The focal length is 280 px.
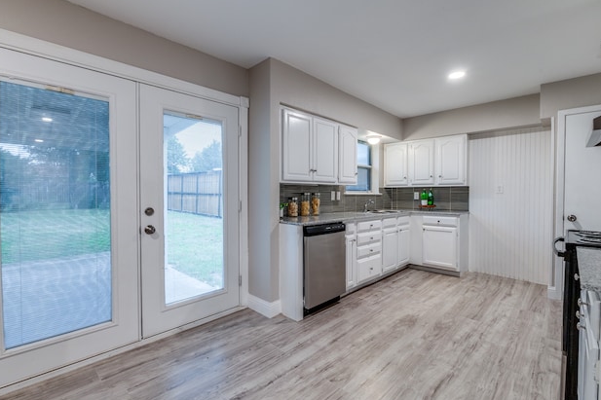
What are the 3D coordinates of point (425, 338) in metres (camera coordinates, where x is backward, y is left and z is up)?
(-2.34, -1.06, -1.17)

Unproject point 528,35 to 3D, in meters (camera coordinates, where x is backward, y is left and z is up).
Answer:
(-2.29, -1.91, 1.38)

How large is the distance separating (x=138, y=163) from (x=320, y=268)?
1.89 meters

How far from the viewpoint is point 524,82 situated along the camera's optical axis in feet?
10.5

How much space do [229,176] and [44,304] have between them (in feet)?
5.42

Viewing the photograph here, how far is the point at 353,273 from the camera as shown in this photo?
3294mm

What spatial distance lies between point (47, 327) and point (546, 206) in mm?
5436

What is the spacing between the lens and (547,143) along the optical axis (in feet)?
12.2

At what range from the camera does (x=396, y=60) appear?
2.78 meters

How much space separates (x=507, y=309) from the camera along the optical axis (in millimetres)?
2921

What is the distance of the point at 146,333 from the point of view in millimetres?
2306

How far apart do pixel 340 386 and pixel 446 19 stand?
2744 millimetres

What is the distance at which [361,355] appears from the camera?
2106 mm

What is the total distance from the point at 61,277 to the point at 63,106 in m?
1.19

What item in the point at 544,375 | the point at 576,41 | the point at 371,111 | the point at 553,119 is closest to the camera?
the point at 544,375

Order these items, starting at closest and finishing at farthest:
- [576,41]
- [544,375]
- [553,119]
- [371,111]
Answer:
[544,375]
[576,41]
[553,119]
[371,111]

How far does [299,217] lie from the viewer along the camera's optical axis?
10.5 feet

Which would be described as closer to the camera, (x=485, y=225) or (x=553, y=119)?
(x=553, y=119)

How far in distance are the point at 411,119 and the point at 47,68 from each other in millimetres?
4674

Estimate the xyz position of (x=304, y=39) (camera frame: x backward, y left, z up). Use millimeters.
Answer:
(-2407, -36, 1398)

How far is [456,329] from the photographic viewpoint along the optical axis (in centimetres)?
249

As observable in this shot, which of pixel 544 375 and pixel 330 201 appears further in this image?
pixel 330 201

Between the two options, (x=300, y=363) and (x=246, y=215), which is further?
(x=246, y=215)
